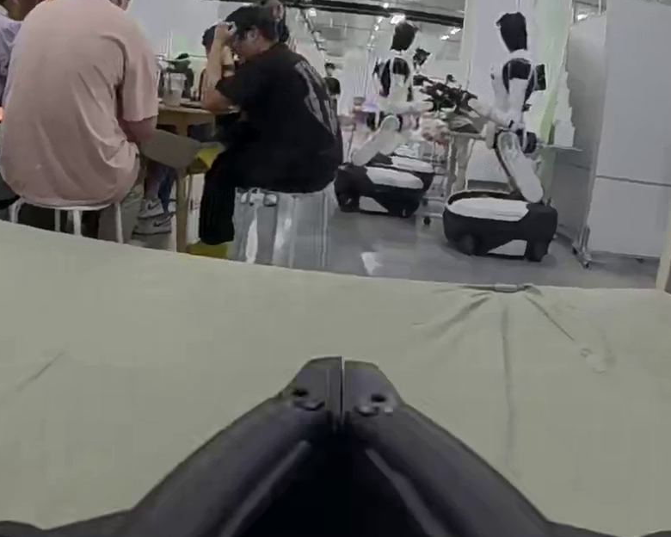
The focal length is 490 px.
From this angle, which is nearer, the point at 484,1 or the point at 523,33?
the point at 523,33

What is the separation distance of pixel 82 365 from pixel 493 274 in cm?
240.6

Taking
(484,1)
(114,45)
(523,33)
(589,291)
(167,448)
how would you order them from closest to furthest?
(167,448), (589,291), (114,45), (523,33), (484,1)

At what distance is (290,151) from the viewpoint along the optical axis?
6.355 ft

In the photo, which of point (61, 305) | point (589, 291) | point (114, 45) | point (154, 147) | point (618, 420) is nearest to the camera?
point (618, 420)

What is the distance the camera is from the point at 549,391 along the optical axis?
630 millimetres

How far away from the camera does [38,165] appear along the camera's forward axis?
4.058 feet

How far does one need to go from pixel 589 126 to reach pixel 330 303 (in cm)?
285.4

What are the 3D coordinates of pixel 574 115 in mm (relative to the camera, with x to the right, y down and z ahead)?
(1758, -1049, 3176)

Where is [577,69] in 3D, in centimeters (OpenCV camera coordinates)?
(179.9, -138.9, 309.1)

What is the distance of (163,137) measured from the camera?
5.661ft

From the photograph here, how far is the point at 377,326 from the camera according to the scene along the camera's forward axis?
0.806m

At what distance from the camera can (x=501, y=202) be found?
9.579ft

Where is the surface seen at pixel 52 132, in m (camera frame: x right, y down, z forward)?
(-0.815, -0.345, 1.212)

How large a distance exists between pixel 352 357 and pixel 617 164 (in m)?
2.849

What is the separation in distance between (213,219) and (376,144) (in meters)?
1.997

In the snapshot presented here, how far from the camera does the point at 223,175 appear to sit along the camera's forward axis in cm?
214.9

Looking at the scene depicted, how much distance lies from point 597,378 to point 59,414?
2.300 ft

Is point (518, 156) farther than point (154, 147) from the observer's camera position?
Yes

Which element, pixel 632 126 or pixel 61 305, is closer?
pixel 61 305

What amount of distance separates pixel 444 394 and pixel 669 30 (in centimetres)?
317.2

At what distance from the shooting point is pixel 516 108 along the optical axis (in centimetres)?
269.9

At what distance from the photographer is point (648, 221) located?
283.6cm
